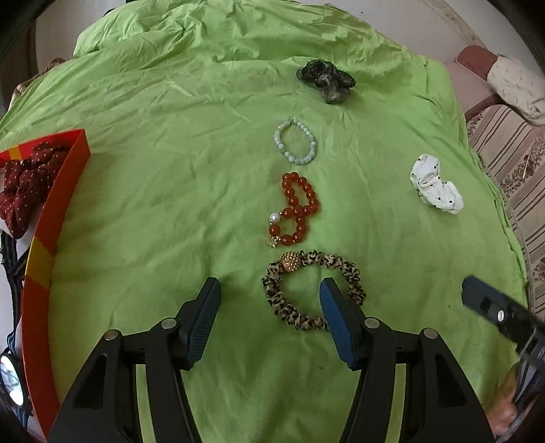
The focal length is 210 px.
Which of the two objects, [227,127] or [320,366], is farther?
[227,127]

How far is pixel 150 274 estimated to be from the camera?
105 mm

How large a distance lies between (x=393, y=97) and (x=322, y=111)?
0.914 feet

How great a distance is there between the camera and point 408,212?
0.643 ft

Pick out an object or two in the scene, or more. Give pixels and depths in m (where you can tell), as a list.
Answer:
- bare sheet [153,191]: 0.134 m
- leopard scrunchie [312,291]: 0.125 m
- maroon scrunchie [24,184]

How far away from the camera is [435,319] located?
0.131 metres

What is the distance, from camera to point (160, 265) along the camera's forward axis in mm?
110

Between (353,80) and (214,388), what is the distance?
0.432 meters

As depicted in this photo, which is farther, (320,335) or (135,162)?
(135,162)

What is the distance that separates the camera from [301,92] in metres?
0.285

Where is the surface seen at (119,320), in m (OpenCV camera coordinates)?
(-0.084, 0.052, 0.085)

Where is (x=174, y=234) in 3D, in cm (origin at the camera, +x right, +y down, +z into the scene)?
(-6.1, 0.4, 12.2)

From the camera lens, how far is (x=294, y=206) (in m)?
0.157

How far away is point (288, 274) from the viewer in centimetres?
12.8

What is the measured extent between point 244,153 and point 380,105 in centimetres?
37.0

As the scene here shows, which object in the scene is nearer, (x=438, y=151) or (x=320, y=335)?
(x=320, y=335)

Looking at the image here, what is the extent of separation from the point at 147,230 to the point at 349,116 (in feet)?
1.022

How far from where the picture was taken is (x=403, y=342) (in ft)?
0.205
